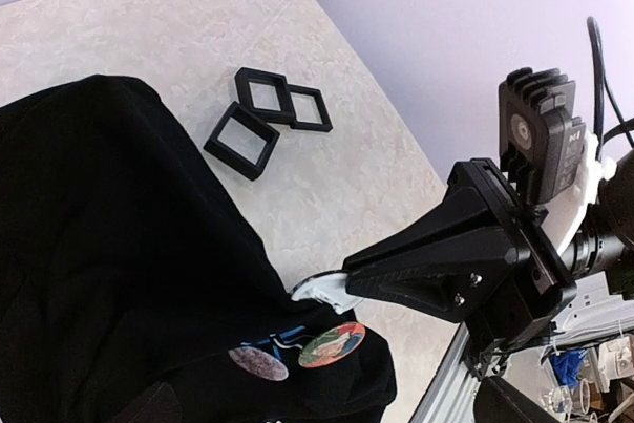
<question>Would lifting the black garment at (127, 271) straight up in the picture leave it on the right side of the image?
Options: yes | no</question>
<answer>no</answer>
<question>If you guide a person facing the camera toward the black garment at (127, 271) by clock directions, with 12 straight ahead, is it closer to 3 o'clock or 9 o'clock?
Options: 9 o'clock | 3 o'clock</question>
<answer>3 o'clock</answer>
